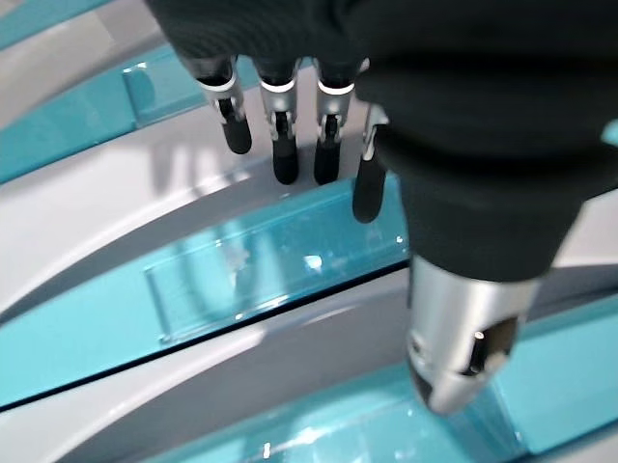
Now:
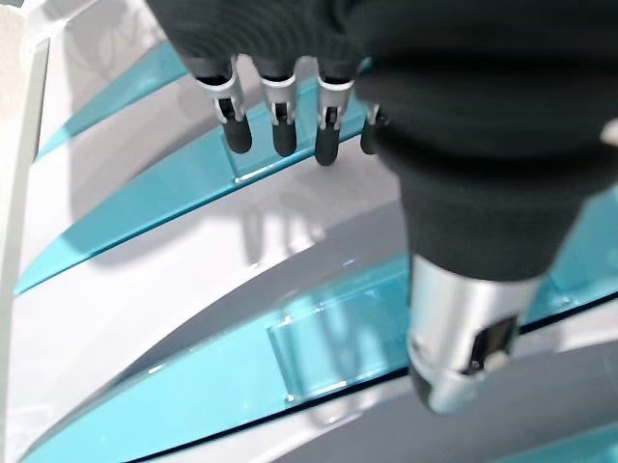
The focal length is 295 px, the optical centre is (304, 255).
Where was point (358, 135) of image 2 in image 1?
hidden
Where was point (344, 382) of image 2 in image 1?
[227, 311]
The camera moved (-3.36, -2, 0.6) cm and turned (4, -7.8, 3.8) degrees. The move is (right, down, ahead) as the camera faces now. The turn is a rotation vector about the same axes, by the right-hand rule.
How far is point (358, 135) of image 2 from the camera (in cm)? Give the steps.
Same point in image 1: hidden, so can't triangulate
Depth ≈ 19.4 cm
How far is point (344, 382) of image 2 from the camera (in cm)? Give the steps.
Same point in image 1: (227, 311)
Lens distortion: small
With the camera's turn undone = (227, 311) rotated by (-4, 7.8, -3.8) degrees = (272, 335)
Parallax in x = 272 − 344 = -72 px
Pixels from centre = 272 − 304 = -32 px
Depth = (focal length × move right − pixels from centre × move ahead) / parallax = (295 × (-3.36) − (-32) × 0.6) / (-72) = (-991.2 − (-19.2)) / (-72) = -972 / (-72) = 13.5 cm
